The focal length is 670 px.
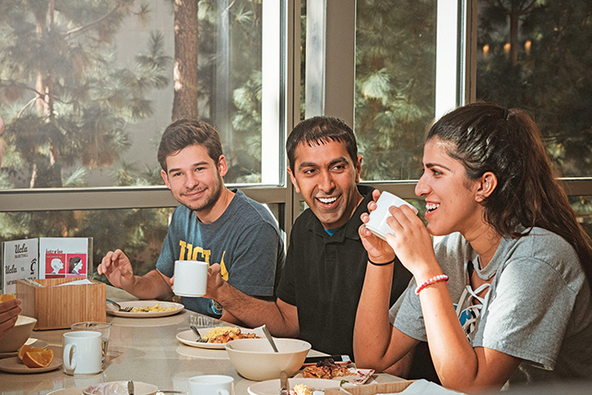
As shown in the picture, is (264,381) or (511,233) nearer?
(264,381)

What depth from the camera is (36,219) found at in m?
2.76

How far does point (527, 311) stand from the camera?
4.58 feet

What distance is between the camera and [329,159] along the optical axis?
7.02 ft

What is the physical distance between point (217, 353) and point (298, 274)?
634 mm

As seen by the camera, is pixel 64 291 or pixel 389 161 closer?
pixel 64 291

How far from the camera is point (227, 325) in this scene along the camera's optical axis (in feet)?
6.33

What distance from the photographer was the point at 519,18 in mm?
4168

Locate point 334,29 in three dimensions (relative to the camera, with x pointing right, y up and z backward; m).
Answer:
(0.19, 0.84, -3.33)

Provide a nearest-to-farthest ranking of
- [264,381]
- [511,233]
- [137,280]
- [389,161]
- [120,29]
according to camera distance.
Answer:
[264,381] → [511,233] → [137,280] → [120,29] → [389,161]

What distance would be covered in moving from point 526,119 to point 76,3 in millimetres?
2048

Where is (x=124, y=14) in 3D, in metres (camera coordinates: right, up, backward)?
(-0.76, 0.81, -2.96)

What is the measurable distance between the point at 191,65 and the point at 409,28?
4.22ft

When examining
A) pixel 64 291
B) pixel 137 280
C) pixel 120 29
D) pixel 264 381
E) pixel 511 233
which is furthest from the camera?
pixel 120 29

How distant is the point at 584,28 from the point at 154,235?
10.00 feet

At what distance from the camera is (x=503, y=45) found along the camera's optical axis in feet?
13.4

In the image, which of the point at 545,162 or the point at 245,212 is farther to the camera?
the point at 245,212

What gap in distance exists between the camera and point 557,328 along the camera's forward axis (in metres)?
1.41

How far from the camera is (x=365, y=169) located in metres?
3.63

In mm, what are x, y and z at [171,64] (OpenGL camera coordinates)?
(-579, 617, -3086)

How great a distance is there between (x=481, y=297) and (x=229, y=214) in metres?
1.20

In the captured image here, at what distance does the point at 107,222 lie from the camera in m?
2.93

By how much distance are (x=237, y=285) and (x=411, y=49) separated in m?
1.96
